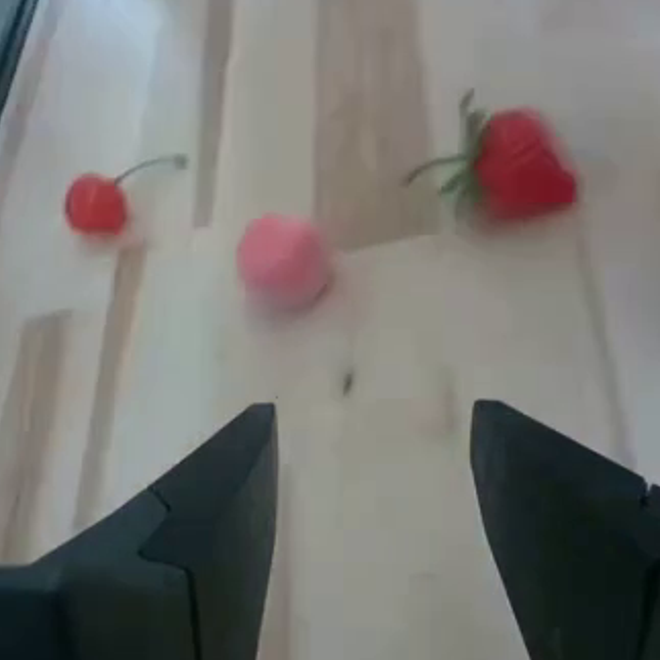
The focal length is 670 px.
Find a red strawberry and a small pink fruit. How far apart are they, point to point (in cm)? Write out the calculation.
Red strawberry: at (511, 176), depth ≈ 20.0 cm
Small pink fruit: at (285, 268), depth ≈ 21.2 cm
Difference across the image ≈ 7.4 cm
Depth difference = 21.2 - 20.0 = 1.2 cm
Distance = sqrt(difference across the image^2 + depth difference^2) = sqrt(7.4^2 + 1.2^2) = 7.5 cm
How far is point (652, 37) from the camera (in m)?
0.230
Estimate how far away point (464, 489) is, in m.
0.183
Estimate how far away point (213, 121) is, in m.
0.295
